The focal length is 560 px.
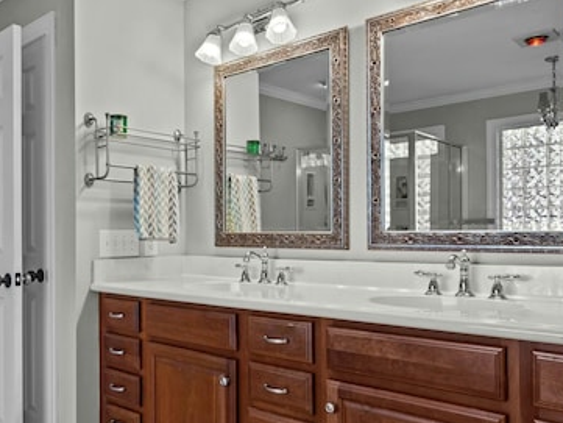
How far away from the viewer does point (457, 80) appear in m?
2.05

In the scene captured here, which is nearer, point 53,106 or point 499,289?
point 499,289

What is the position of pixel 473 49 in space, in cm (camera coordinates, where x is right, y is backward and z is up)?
(66, -203, 56)

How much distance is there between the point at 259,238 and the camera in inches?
101

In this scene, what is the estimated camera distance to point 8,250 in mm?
2280

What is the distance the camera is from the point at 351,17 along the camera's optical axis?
7.57ft

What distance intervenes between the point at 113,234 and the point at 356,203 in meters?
1.09

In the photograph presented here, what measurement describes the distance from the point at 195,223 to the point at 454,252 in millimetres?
1308

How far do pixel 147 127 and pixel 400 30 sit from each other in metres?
1.22

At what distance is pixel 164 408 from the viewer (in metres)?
2.07

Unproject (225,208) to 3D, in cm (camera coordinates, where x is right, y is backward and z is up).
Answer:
(-28, -270, 1)

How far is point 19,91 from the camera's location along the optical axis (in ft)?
7.56

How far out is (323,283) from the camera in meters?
2.31

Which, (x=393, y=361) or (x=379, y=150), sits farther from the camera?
(x=379, y=150)

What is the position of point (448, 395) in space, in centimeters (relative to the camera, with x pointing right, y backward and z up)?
(42, -144, -46)

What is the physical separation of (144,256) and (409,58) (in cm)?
145

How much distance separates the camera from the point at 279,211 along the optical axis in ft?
8.27

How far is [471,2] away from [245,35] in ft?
3.11

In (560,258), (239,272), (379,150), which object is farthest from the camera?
(239,272)

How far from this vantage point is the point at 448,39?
2.09m

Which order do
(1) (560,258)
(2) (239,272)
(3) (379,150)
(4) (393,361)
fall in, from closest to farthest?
(4) (393,361) < (1) (560,258) < (3) (379,150) < (2) (239,272)

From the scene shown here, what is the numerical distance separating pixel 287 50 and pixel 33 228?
1.45 m
